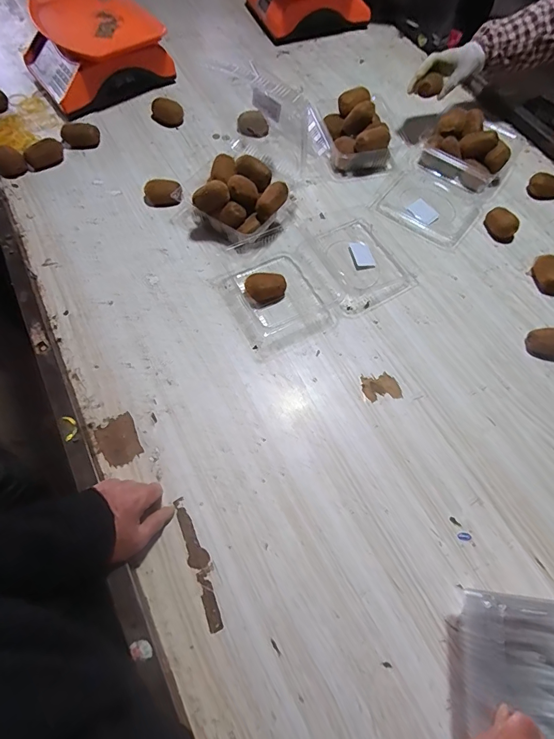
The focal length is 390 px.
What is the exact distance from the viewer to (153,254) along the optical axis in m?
0.758

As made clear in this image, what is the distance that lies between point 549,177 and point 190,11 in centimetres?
131.6

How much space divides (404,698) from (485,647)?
0.423 ft

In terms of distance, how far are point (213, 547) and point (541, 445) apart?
52.6cm

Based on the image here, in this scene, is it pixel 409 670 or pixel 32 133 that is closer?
pixel 409 670

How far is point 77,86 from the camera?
2.941 ft

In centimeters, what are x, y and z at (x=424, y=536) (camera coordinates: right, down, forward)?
(21.0, 23.8, 55.7)

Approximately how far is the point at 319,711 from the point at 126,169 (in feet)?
3.370

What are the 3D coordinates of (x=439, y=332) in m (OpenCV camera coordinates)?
(0.292, -0.067, 0.703)

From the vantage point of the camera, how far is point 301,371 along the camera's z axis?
664 millimetres

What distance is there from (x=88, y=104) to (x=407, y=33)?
0.909m

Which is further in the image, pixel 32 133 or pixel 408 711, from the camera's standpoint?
pixel 32 133

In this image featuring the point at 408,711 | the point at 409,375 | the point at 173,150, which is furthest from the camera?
the point at 173,150

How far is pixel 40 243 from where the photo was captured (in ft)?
2.507

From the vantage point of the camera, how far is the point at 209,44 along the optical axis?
112.1cm

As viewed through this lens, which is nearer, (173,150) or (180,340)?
(180,340)

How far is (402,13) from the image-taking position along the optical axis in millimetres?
1126

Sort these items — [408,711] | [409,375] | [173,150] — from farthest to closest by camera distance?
1. [173,150]
2. [409,375]
3. [408,711]

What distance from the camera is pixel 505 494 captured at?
0.584 meters

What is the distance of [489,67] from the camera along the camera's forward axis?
2.742 ft

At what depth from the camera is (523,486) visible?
587 mm

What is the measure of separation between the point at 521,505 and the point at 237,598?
1.417 feet

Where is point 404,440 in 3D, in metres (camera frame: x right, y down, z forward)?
(0.201, 0.111, 0.616)
